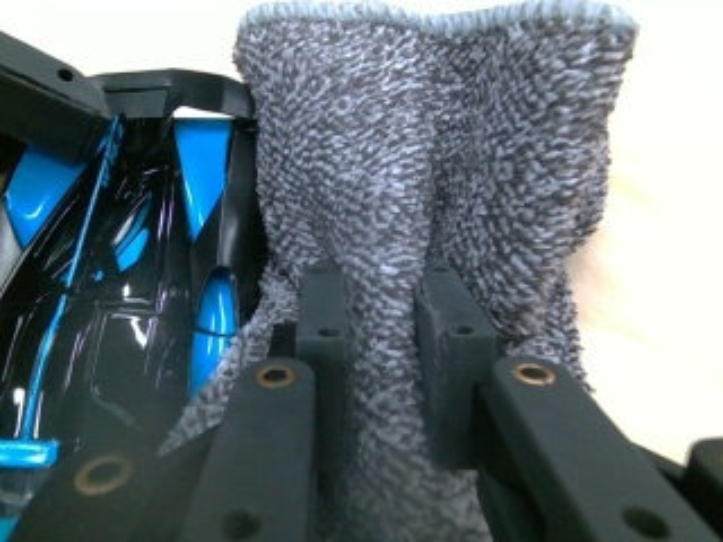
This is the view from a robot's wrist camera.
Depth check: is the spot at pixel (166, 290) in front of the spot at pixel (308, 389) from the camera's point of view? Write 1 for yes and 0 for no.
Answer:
0
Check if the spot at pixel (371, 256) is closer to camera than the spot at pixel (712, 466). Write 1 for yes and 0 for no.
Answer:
0
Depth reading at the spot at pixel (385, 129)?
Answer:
It's 85 mm away.
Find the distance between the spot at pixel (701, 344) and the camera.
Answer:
The depth is 120 mm.
